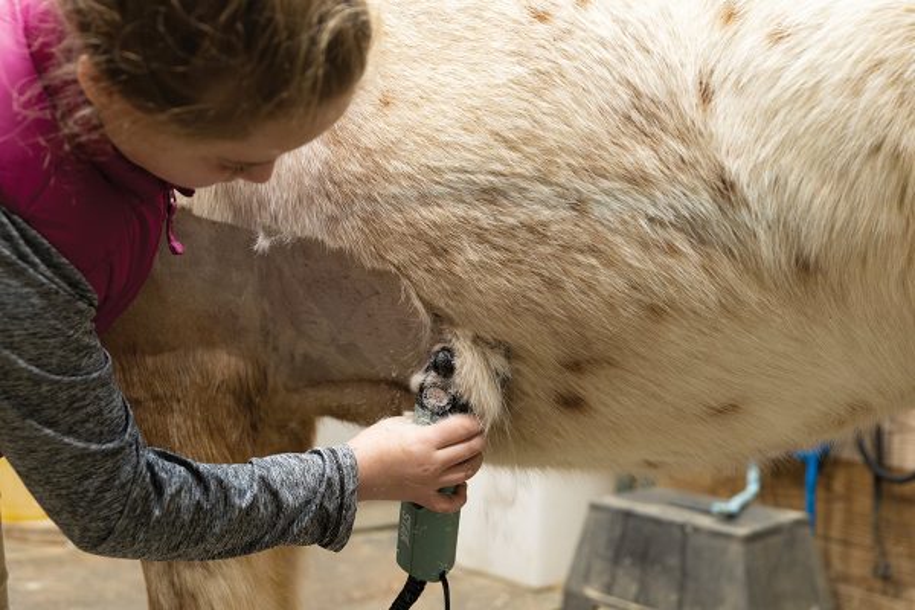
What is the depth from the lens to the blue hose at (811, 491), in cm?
219.7
